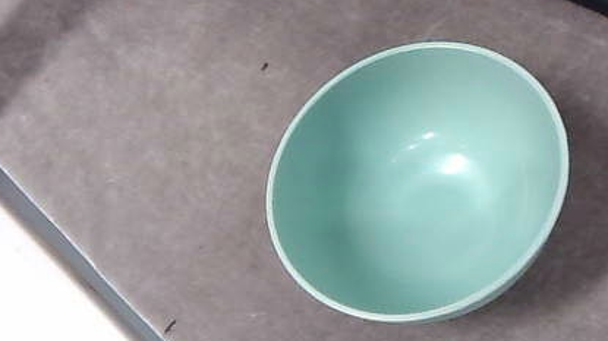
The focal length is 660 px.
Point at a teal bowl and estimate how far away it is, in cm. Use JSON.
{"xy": [419, 173], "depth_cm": 31.2}
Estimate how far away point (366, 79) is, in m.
0.284
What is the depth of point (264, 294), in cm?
33.3
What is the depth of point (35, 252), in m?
0.404
